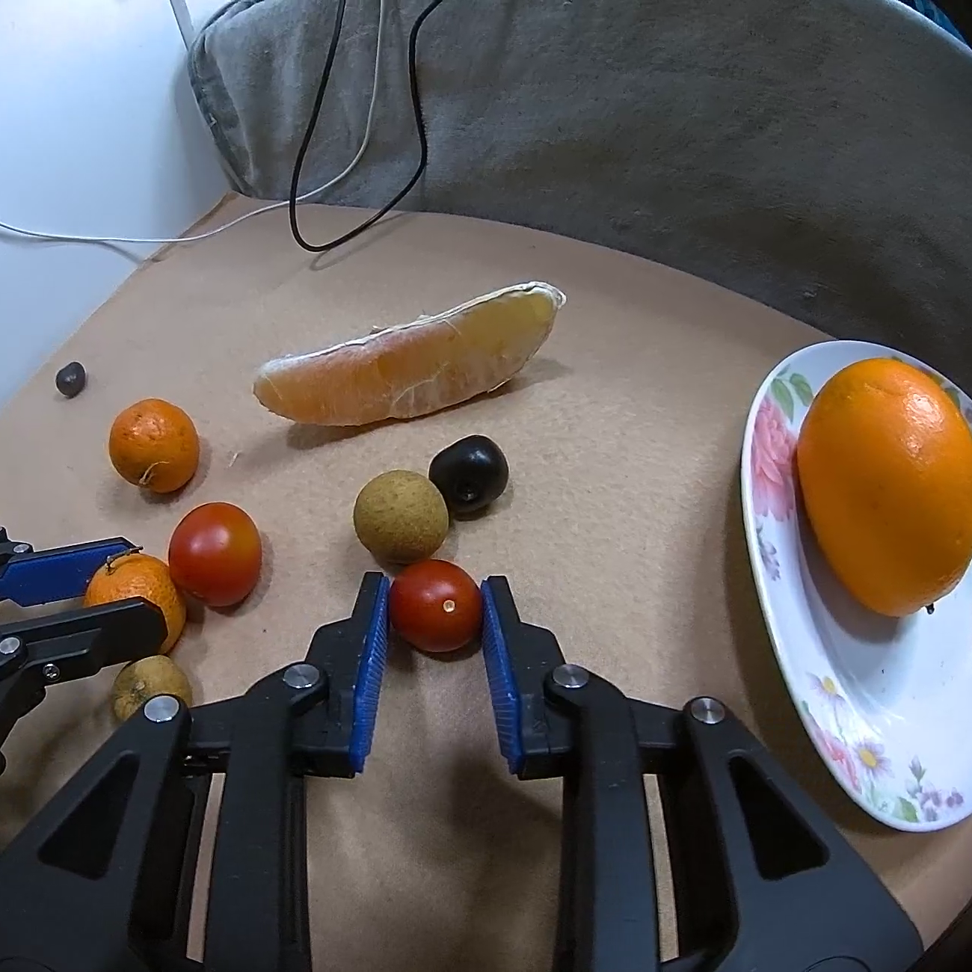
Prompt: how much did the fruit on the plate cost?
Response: Can't tell the price from a photo.

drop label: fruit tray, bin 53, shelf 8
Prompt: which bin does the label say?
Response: bin 53

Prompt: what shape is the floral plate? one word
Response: Oval

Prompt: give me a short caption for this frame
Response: Robot grippers among fruit on a table

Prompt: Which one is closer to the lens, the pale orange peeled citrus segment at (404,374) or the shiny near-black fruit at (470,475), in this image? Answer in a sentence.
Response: In this photo, of the pale orange peeled citrus segment at (404,374) and the shiny near-black fruit at (470,475), the one closer to the camera is the shiny near-black fruit.

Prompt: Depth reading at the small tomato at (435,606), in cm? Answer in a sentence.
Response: The camera depth at the small tomato at (435,606) is 10.8cm.

